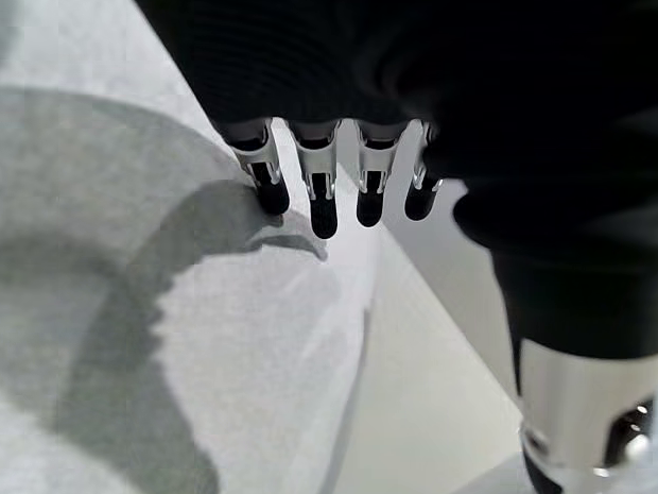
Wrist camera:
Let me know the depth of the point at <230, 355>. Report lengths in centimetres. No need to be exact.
The depth is 12cm.
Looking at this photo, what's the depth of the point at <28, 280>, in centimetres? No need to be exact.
Approximately 8cm.
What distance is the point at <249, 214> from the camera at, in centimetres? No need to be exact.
Maybe 14cm.
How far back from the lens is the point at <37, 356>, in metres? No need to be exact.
0.08m.
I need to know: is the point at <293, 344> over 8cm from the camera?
Yes.
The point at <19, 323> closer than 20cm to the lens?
Yes.
